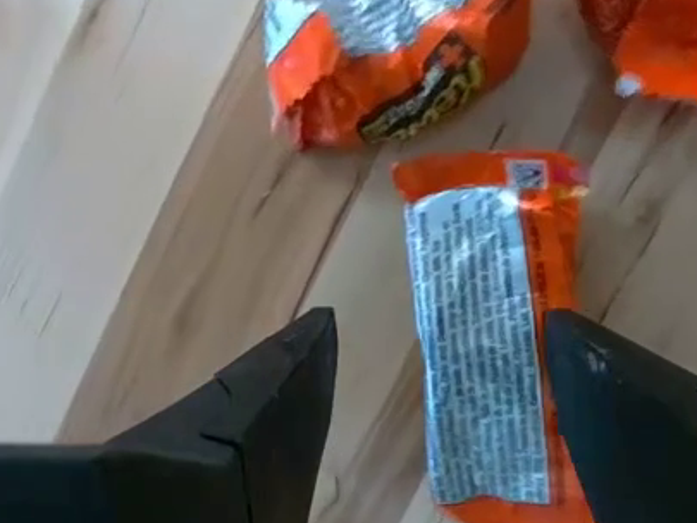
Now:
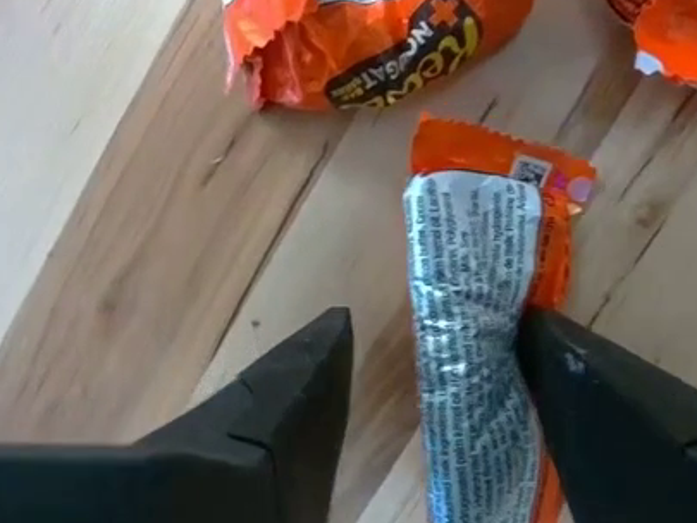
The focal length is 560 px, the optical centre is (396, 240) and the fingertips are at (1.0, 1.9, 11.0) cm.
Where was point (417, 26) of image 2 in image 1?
[430, 69]
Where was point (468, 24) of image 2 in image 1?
[474, 64]
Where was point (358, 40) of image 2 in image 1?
[381, 84]
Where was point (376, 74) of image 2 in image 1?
[398, 111]
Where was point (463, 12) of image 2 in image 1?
[469, 54]
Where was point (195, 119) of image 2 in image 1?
[246, 160]
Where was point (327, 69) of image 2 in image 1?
[357, 111]
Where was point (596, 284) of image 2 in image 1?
[605, 280]
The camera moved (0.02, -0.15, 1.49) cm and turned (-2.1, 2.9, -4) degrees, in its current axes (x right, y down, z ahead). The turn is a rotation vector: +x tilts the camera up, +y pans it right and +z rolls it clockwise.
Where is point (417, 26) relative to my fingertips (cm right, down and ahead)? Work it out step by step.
Same point in image 1: (430, 69)
Lens distortion: small
Without the rotation = (430, 69) rotated by (2.1, -2.9, 4) degrees = (415, 49)
Disparity in y = 49 - 26 = 23 px
Pixels from centre = 49 - 240 = -191 px
Depth = (focal length · move down - pixels from centre · move ahead) / disparity = (560 · (-0.15) - (-191) · 1.49) / 23 = (-84 - (-284.59)) / 23 = 200.59 / 23 = 8.7 cm
Right of the camera = (x - centre x) · depth / focal length = (417 - 396) · 8.7 / 560 = 0.3 cm
Down from the camera = (y - centre y) · depth / focal length = (26 - 240) · 8.7 / 560 = -3.3 cm
From the fingertips = (right, down, depth) - fingertips = (0.3, -3.3, 8.7) - (1.0, 1.9, 11.0) = (-0.7, -5.2, -2.3) cm
Would the fingertips close on that exact spot? no
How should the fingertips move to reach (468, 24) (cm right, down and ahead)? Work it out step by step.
Same point in image 1: (474, 64)
Lens distortion: small
Without the rotation = (474, 64) rotated by (2.1, -2.9, 4) degrees = (459, 47)
Disparity in y = 47 - 24 = 23 px
Pixels from centre = 47 - 240 = -193 px
Depth = (focal length · move down - pixels from centre · move ahead) / disparity = (560 · (-0.15) - (-193) · 1.49) / 23 = (-84 - (-287.57)) / 23 = 203.57 / 23 = 8.9 cm
Right of the camera = (x - centre x) · depth / focal length = (468 - 396) · 8.9 / 560 = 1.1 cm
Down from the camera = (y - centre y) · depth / focal length = (24 - 240) · 8.9 / 560 = -3.4 cm
From the fingertips = (right, down, depth) - fingertips = (1.1, -3.4, 8.9) - (1.0, 1.9, 11.0) = (0.1, -5.3, -2.1) cm
Would the fingertips close on that exact spot? no
